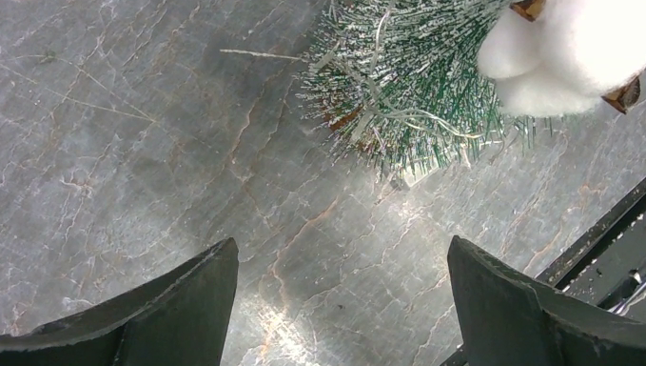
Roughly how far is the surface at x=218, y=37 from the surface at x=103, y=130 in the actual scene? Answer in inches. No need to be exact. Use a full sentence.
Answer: Measured in 3D, the distance from the surface at x=218, y=37 to the surface at x=103, y=130 is 4 in.
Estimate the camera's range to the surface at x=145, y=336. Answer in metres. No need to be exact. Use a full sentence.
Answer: The estimated depth of the surface at x=145, y=336 from the camera is 0.08 m.
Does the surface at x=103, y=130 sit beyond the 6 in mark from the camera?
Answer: Yes.
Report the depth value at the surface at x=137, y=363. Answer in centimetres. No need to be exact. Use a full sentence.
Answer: From the viewpoint of this photo, the surface at x=137, y=363 is 8 cm away.
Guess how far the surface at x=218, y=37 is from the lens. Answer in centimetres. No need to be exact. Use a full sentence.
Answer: In this image, the depth of the surface at x=218, y=37 is roughly 33 cm.
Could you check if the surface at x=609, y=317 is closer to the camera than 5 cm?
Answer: No.
